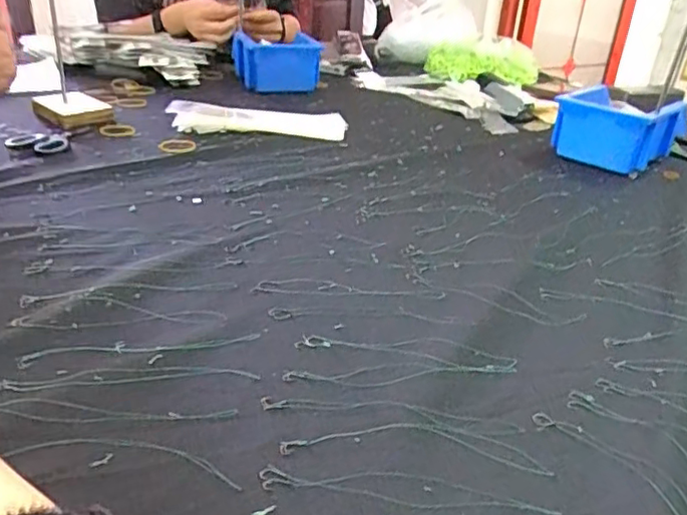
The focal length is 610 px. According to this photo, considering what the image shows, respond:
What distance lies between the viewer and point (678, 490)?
316 millimetres

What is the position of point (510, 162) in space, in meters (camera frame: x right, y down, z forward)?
(0.217, -0.122, 0.779)

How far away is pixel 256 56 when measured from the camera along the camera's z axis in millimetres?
966

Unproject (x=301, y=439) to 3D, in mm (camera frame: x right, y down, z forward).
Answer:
(-23, 102, 341)

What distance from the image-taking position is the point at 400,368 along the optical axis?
400mm

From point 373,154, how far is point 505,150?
0.190 metres

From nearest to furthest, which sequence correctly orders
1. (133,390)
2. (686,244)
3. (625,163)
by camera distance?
(133,390) → (686,244) → (625,163)

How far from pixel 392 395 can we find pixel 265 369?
0.084 meters

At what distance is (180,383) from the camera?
0.380 meters

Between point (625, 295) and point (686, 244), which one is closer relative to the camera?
point (625, 295)

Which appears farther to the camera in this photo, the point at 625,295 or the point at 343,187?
the point at 343,187

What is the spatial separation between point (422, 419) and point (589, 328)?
0.173 meters

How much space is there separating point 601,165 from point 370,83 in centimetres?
50.7

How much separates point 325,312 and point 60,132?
49.2 cm

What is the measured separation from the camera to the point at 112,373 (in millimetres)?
381

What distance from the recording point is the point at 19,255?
0.505 meters

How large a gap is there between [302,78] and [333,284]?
2.018ft

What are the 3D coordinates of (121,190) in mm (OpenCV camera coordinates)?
(-229, -69, 635)

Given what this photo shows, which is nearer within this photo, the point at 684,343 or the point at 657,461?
the point at 657,461

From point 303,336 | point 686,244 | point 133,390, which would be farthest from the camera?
point 686,244

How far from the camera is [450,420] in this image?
1.180 feet

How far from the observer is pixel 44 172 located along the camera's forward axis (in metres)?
0.656

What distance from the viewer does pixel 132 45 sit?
112.6cm
